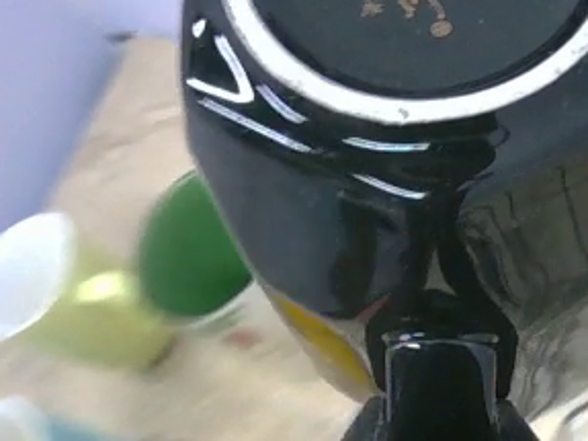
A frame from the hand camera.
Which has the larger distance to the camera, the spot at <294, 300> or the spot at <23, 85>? the spot at <23, 85>
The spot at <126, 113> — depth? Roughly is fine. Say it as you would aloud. seven hundred fifty-seven millimetres
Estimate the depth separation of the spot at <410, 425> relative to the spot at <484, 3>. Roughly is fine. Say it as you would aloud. twenty millimetres
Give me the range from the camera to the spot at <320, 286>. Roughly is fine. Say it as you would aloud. one hundred nine millimetres
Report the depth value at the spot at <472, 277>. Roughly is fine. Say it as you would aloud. ninety-eight millimetres
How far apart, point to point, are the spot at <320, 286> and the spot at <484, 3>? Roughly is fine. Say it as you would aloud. forty-two millimetres
